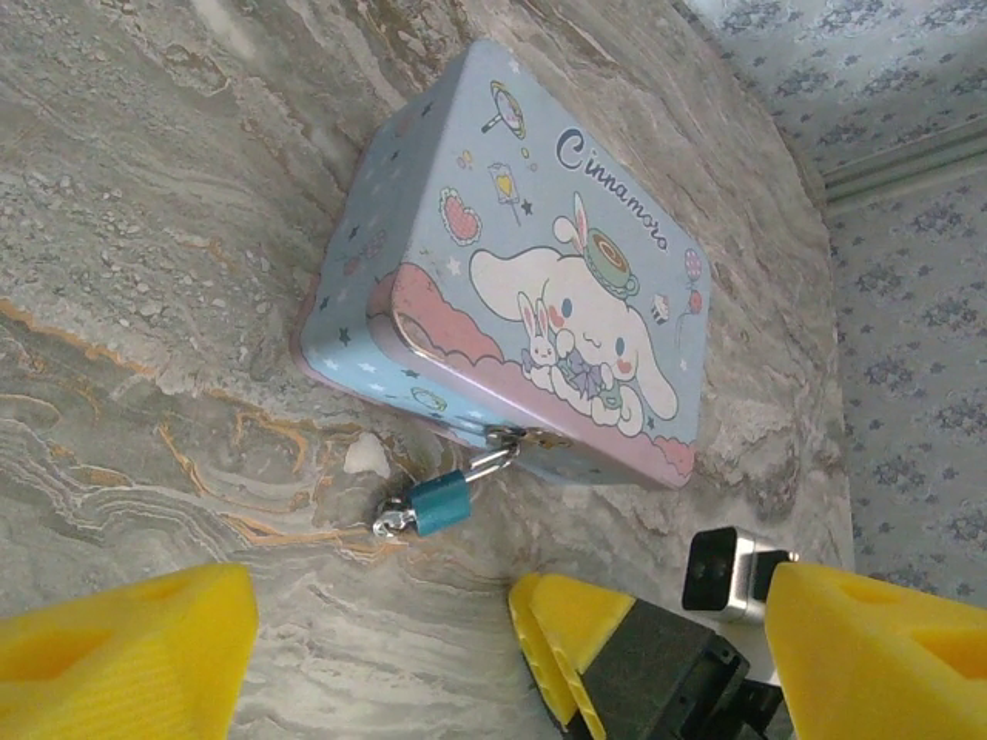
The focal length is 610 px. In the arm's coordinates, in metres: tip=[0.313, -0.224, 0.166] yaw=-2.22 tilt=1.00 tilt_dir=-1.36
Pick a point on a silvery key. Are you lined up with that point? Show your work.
Silvery key: at (392, 523)
Spot straight below the gripper: (187, 558)
Error right in the picture ≈ 0.077 m
Error up in the picture ≈ 0.011 m
Picture right, in the arm's axes = (cos(yaw), sin(yaw)) = (cos(-2.22), sin(-2.22)) = (-0.605, -0.797)
Picture up, in the arm's axes = (-sin(yaw), cos(yaw)) = (0.797, -0.605)
Move = error right × picture right + error up × picture up = 0.077 × (-0.605, -0.797) + 0.011 × (0.797, -0.605) = (-0.038, -0.068) m
New position = tip + move = (0.313, -0.224) + (-0.038, -0.068) = (0.275, -0.292) m
Length of the move = √((-0.038)² + (-0.068)²) = 0.078 m
Lined up (within 0.02 m)? 0.078 ≥ 0.02, so no
